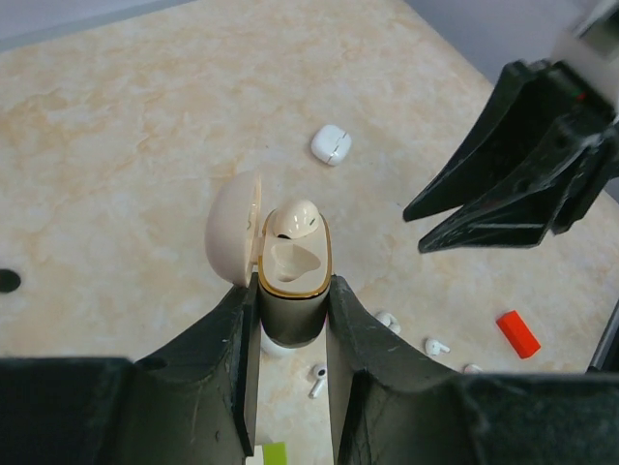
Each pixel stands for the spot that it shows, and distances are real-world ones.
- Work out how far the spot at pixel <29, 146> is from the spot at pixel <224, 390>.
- approx. 43.2 cm
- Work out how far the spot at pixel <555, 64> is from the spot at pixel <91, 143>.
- approx. 40.7 cm
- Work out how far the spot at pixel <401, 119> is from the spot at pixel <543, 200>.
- approx. 38.5 cm
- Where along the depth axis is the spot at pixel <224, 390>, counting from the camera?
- approx. 6.9 cm
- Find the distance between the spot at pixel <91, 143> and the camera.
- approx. 42.1 cm
